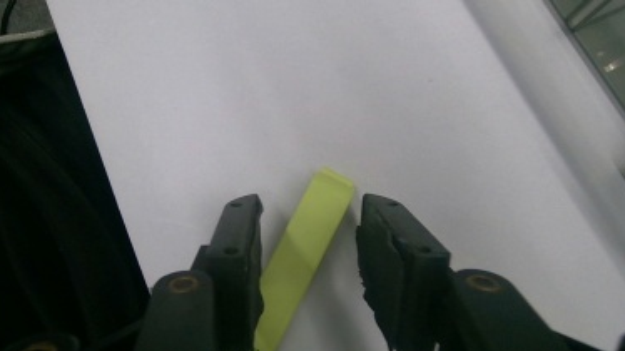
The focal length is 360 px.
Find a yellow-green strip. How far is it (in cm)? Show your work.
Location: (288, 274)
Opposite edges: (265, 267), (306, 288)
Apparent size = sqrt((306 - 265)^2 + (288 - 267)^2) = 46 px
True size: about 1.3 cm
Distance from the camera = focal length * true size / apparent size = 360 * 1.3 / 46 = 10.2 cm
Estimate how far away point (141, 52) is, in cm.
12.8
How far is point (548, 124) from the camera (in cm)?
11.2
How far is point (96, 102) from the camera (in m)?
0.127
